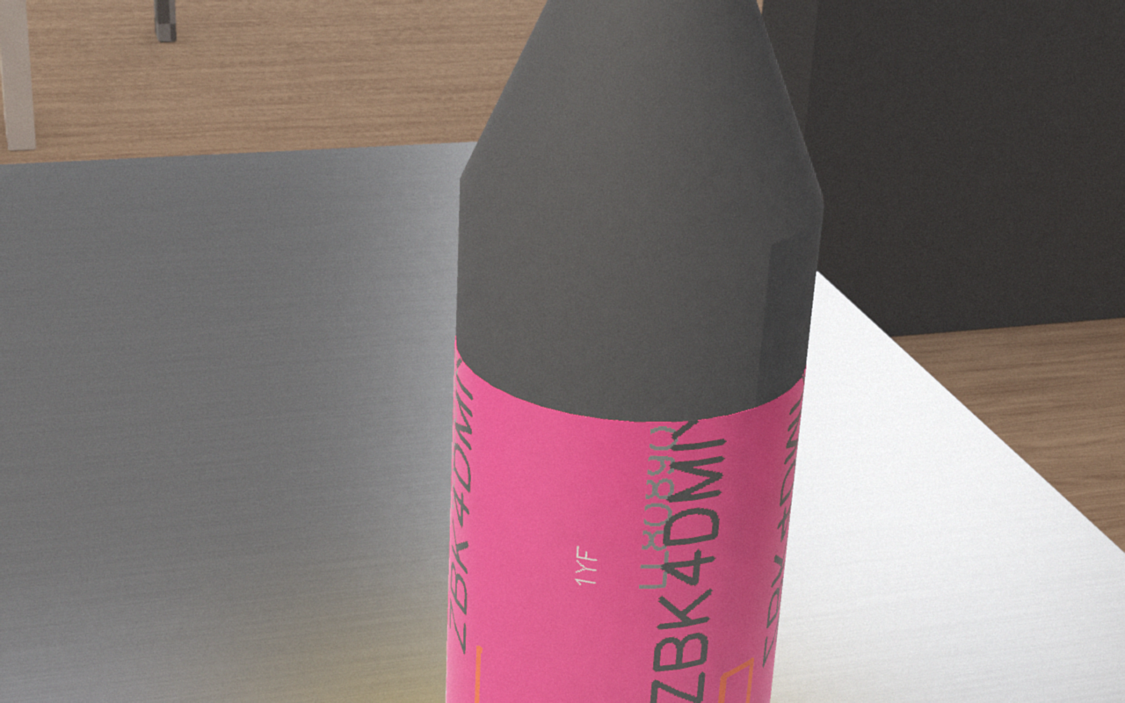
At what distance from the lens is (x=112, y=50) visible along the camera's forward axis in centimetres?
375.9

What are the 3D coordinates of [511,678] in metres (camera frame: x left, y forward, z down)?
(0.011, 0.415, 0.071)

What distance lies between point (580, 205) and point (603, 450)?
0.051 meters

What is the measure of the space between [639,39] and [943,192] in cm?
226.2

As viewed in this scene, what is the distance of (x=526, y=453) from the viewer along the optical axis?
0.392 meters

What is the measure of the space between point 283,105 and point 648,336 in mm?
3188

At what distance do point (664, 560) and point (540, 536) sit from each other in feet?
0.086

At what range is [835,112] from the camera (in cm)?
247.1

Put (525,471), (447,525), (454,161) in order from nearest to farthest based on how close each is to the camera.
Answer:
(525,471) < (447,525) < (454,161)

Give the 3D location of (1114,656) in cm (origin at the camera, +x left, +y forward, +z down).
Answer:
(-16.9, 58.8, 9.4)

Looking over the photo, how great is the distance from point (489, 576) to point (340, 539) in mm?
229

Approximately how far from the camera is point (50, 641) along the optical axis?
0.568m

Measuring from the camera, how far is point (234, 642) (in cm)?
57.2

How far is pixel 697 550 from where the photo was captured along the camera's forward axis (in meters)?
0.396

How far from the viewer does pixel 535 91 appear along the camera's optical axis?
0.377 meters

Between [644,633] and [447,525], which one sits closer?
[644,633]

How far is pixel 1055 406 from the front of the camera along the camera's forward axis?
246.5 cm

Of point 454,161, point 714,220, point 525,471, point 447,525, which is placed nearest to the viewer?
point 714,220

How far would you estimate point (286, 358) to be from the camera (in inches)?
29.84

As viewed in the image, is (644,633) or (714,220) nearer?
(714,220)

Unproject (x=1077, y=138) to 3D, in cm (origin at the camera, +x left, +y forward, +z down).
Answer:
(-69.6, 259.5, -28.8)

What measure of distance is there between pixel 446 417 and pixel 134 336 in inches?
5.64
